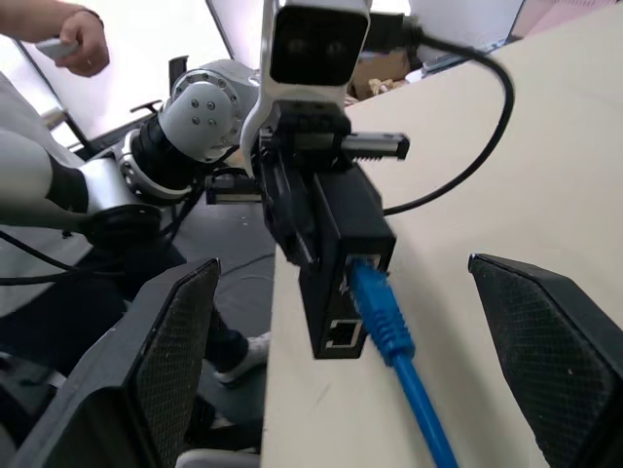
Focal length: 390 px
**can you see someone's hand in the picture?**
yes, at the top left

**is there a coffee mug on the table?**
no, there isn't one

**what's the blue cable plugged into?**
it's plugged into a port on the black box held by the other robot arm.

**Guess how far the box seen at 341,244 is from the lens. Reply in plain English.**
Depth: 117 millimetres.

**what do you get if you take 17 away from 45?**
28

